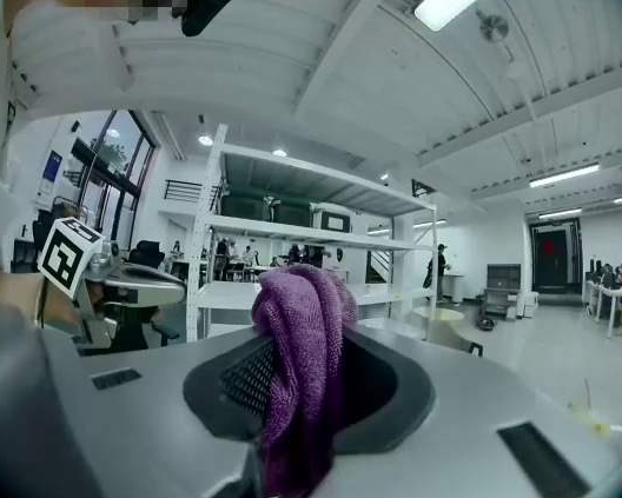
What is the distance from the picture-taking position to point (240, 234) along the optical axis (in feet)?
4.659

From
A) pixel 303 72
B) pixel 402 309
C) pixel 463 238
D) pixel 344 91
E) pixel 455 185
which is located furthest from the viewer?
pixel 463 238

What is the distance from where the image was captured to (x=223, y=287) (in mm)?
1138

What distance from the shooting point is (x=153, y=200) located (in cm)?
497.2

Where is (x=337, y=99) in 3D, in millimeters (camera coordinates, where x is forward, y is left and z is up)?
(1462, -275, 1531)

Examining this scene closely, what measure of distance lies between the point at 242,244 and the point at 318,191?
219.08 inches

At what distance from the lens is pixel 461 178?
2.546 m

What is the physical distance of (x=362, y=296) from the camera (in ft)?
4.004

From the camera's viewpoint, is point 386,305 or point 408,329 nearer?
point 408,329

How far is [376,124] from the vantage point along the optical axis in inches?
69.22

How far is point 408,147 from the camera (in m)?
2.092

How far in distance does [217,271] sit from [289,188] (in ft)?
14.315

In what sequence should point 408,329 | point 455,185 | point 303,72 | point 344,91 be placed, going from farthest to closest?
point 455,185 > point 408,329 > point 344,91 > point 303,72

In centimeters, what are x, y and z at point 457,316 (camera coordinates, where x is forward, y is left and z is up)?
(157.3, -159.2, -76.2)

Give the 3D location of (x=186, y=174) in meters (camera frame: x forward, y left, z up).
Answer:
(5.783, 4.896, 2.838)

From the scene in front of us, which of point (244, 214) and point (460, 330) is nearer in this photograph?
point (244, 214)

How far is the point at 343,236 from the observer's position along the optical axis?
44.26 inches

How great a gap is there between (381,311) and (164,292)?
4337mm

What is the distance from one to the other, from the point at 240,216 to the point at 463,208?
17.081 feet

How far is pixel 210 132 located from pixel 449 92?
19.805ft

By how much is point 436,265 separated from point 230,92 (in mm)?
2644

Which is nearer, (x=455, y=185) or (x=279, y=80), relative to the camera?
(x=279, y=80)

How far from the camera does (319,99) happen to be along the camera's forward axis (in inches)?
58.07
